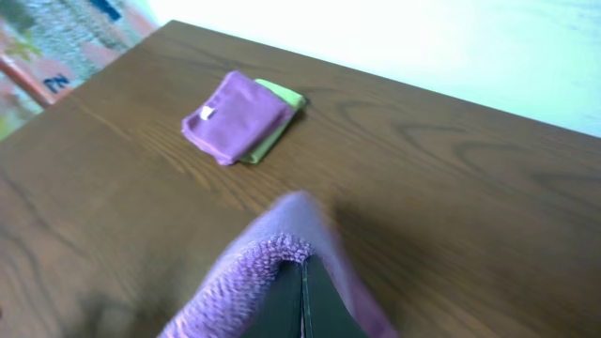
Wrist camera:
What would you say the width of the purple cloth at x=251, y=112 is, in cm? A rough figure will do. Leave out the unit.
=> 15
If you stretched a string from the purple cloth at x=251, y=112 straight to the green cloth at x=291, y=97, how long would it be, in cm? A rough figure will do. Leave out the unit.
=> 8
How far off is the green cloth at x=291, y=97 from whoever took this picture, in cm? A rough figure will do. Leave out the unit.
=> 53
